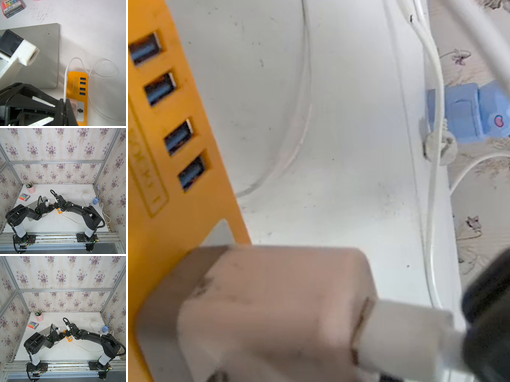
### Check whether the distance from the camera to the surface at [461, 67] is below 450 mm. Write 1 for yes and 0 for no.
0

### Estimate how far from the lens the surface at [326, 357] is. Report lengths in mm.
87 mm

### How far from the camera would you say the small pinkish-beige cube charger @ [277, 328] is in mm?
89 mm

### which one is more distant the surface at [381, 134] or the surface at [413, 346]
the surface at [381, 134]

